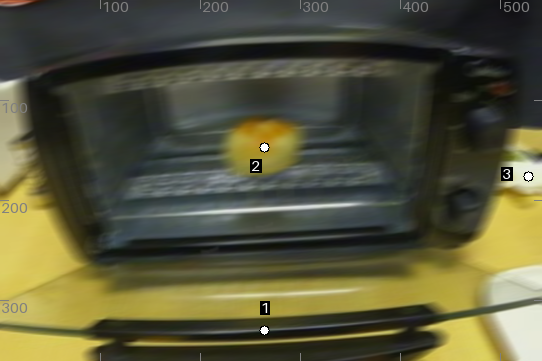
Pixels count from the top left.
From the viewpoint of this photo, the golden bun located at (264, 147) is 0.296 m away.
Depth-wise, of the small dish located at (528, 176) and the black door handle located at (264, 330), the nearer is the black door handle.
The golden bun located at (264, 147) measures 0.061 m across.
